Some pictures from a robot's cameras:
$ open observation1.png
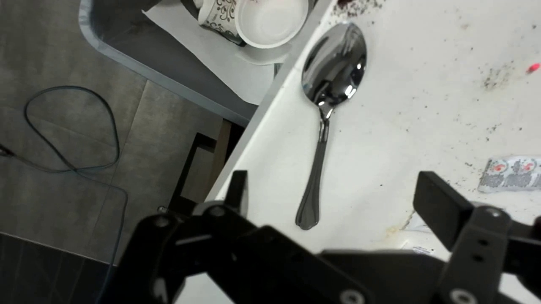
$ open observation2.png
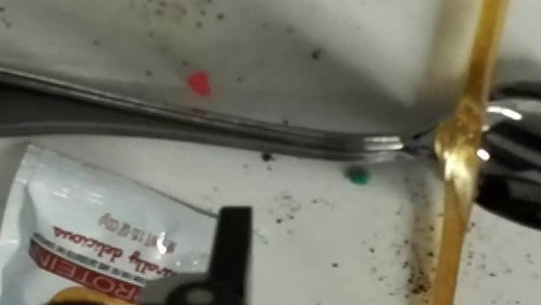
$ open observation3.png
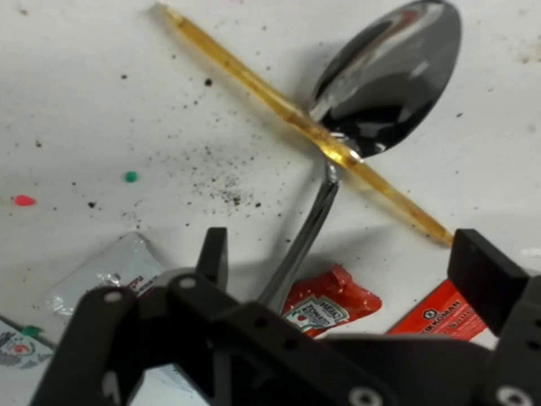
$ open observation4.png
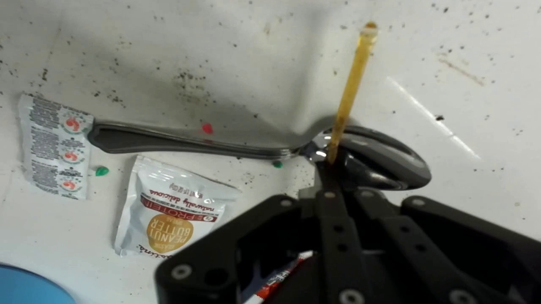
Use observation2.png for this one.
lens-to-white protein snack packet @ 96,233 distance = 20 centimetres
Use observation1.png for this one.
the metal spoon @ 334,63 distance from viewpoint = 22 centimetres
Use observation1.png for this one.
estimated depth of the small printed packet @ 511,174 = 27 centimetres
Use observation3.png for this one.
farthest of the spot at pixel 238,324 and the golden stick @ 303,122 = The golden stick @ 303,122
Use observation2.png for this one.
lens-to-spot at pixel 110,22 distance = 17 centimetres
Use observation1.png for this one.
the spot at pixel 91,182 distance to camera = 137 centimetres
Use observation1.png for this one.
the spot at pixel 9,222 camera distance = 149 centimetres
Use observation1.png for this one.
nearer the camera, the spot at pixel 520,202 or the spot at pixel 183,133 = The spot at pixel 520,202
